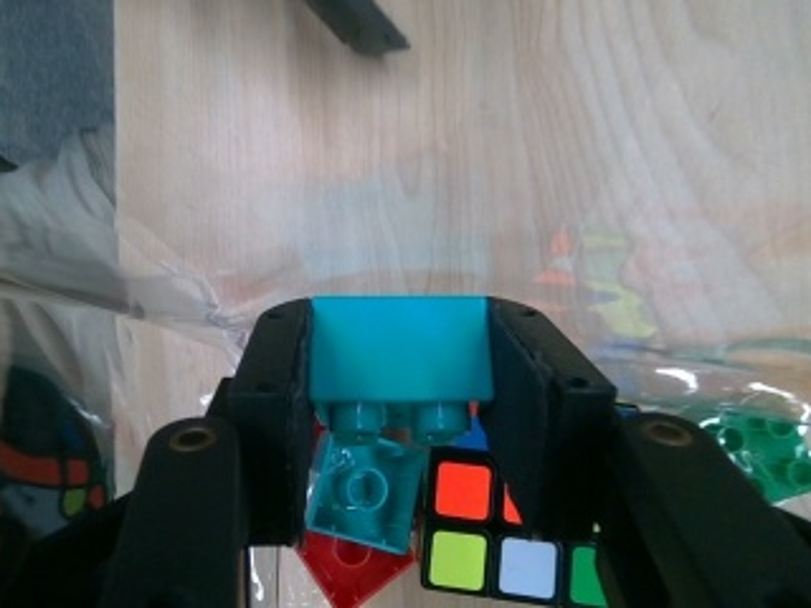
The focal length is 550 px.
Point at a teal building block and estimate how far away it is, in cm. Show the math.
Pixel: (761, 439)
Edges: (739, 413), (808, 491)
Span in pixels = √((808 − 739)² + (491 − 413)²) = 104 px
Actual span ≈ 3.1 cm
Distance from the camera = focal length × actual span / span in pixels = 550 × 3.1 / 104 = 16.4 cm
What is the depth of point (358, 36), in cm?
21.6
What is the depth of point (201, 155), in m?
0.24
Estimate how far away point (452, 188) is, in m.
0.22
